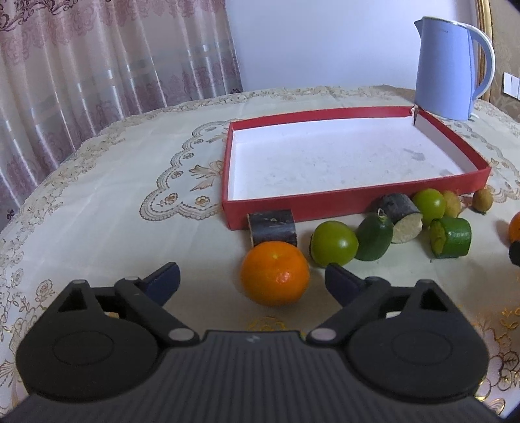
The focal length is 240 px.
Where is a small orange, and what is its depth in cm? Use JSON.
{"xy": [275, 275], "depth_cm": 13.7}
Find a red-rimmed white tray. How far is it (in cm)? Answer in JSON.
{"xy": [325, 163], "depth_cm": 27.4}
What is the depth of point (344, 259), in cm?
15.7
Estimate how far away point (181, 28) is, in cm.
87.0
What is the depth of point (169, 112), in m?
0.58
